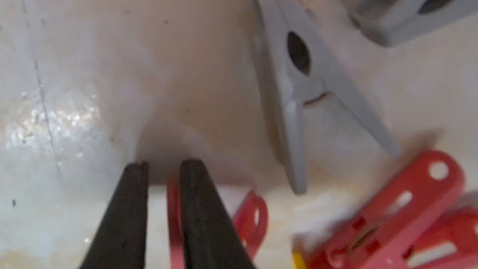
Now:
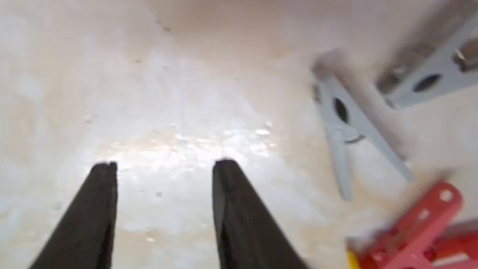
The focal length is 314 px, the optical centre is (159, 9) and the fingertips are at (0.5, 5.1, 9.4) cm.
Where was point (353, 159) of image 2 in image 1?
[309, 127]
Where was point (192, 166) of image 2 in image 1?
[62, 158]
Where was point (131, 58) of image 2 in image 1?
out of view
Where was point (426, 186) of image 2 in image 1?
[406, 155]
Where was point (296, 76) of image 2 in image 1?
out of view
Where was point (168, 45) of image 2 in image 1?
out of view
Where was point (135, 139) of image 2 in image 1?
out of view
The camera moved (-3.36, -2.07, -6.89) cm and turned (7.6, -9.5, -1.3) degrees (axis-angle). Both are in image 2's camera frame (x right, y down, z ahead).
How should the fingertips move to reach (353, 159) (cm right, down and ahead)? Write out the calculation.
In image 1: (309, 127)
Lens distortion: small, but non-square pixels can throw off triangulation
Depth ≈ 15.0 cm
Right of the camera ≈ 9.3 cm
Down from the camera ≈ 6.7 cm
From the fingertips = (right, down, depth) - fingertips = (9.3, 6.7, 15.0) - (0.5, 5.1, 9.4) = (8.8, 1.6, 5.6) cm
Would closing now pinch that exact spot? no
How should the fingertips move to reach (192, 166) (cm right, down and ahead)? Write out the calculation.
In image 1: (62, 158)
Lens distortion: small
Without the rotation = (62, 158) rotated by (-7.6, 9.5, 1.3) degrees = (108, 204)
Parallax in x = 108 - 192 = -84 px
Pixels from centre = 108 - 159 = -51 px
Depth = (focal length * move right - pixels from centre * move ahead) / parallax = (314 * (-3.36) - (-51) * (-6.89)) / (-84) = (-1055.04 - 351.39) / (-84) = -1406.43 / (-84) = 16.7 cm
Right of the camera ≈ 1.8 cm
Down from the camera ≈ 7.8 cm
From the fingertips = (right, down, depth) - fingertips = (1.8, 7.8, 16.7) - (0.5, 5.1, 9.4) = (1.3, 2.7, 7.3) cm
Would closing now pinch that exact spot? no
